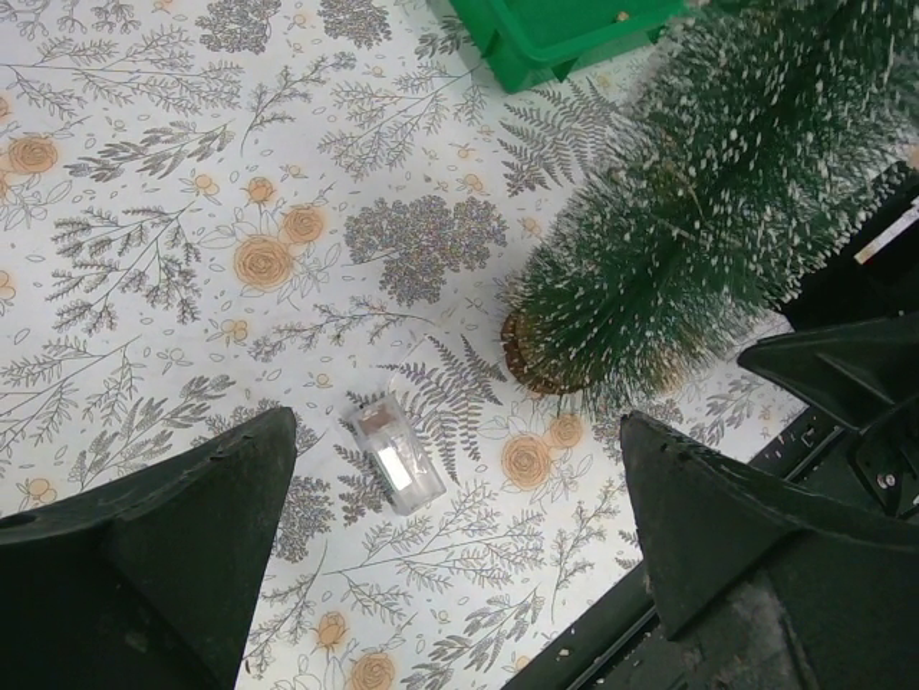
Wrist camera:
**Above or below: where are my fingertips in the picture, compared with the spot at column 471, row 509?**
The fingertips appear above the spot at column 471, row 509 in the picture.

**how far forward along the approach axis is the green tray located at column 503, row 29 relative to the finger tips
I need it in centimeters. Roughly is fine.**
39 cm along the approach axis.

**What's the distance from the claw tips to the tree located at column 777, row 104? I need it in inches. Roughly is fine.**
Roughly 5 in.

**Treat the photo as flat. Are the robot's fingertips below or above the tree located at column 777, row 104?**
In the photo, the robot's fingertips are below the tree located at column 777, row 104.

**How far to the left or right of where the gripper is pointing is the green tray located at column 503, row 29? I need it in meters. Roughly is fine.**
Just about 0.03 m right.

